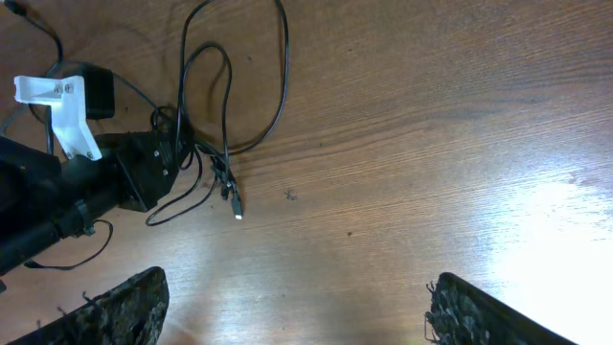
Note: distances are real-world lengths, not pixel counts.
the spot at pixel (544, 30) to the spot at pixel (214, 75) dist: 323mm
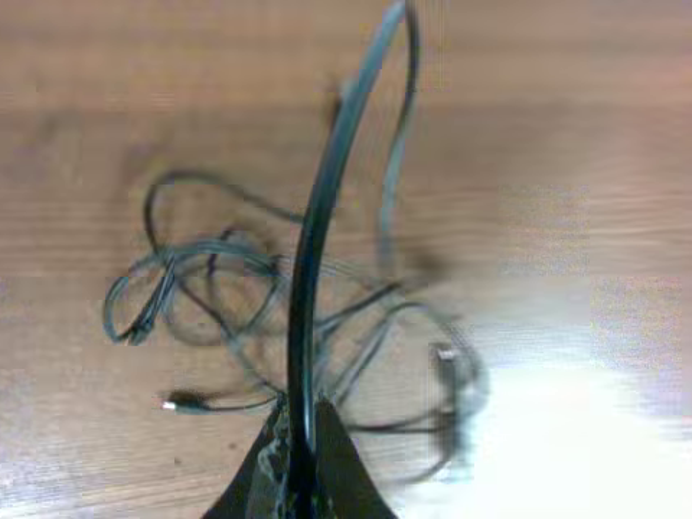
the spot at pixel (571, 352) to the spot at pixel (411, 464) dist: 142mm
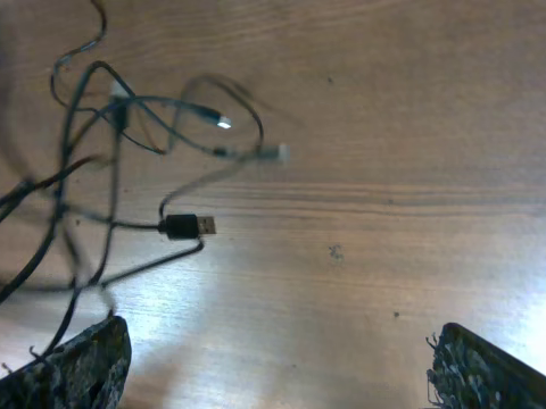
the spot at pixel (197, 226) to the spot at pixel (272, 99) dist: 168mm
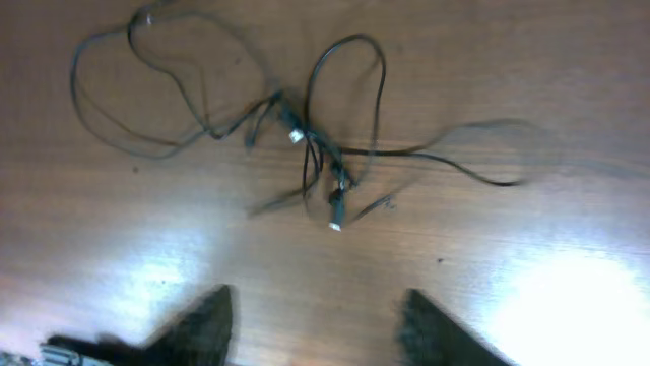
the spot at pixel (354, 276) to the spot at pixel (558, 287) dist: 214mm
